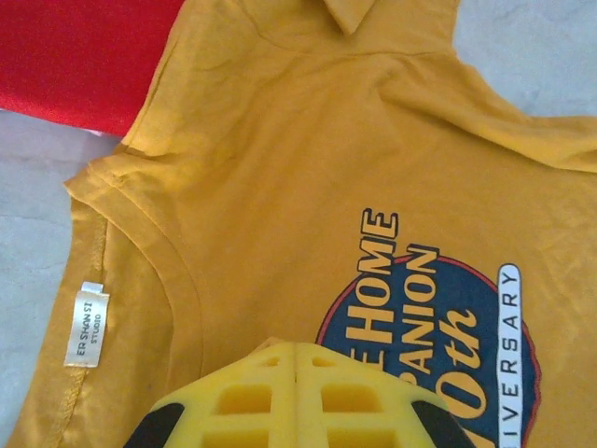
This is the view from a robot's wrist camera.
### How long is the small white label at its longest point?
approximately 4.5 centimeters

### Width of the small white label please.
approximately 1.7 centimeters

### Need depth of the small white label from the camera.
approximately 19.8 centimeters

